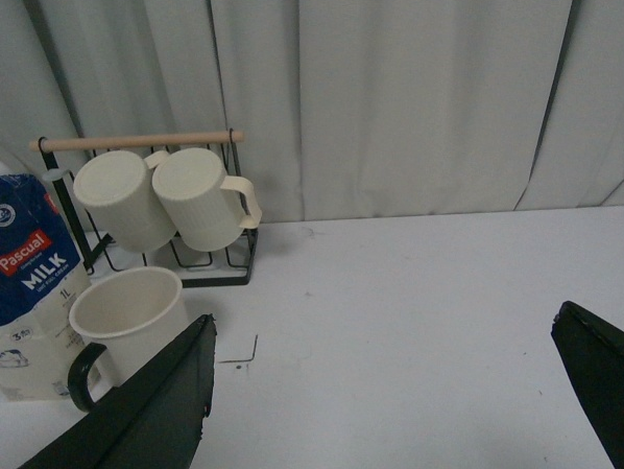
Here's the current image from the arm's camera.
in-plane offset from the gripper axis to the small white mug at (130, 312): Left by 21.3 centimetres and down by 21.6 centimetres.
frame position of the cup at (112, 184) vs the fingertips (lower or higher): Higher.
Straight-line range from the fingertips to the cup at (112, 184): 40.2 centimetres.
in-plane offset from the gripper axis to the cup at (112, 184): Left by 23.6 centimetres and down by 10.7 centimetres.
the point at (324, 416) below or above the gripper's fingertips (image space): Below.
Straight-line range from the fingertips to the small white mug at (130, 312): 38.6 centimetres.
